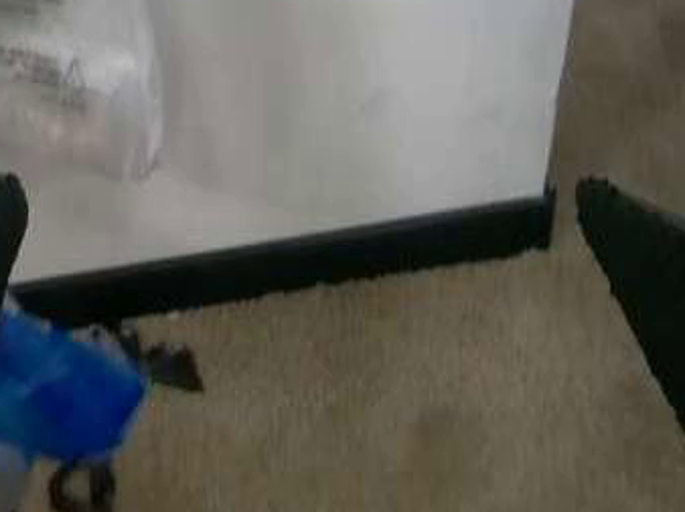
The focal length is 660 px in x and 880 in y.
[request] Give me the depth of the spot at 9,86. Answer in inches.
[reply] Roughly 18.0 in.
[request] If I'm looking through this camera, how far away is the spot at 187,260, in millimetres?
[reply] Roughly 638 mm.
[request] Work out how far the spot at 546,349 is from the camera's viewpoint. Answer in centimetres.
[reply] Roughly 65.6 cm.
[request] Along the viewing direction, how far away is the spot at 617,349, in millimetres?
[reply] Roughly 659 mm.
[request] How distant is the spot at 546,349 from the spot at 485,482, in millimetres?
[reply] Roughly 134 mm.
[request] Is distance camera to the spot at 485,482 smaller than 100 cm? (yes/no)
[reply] Yes.
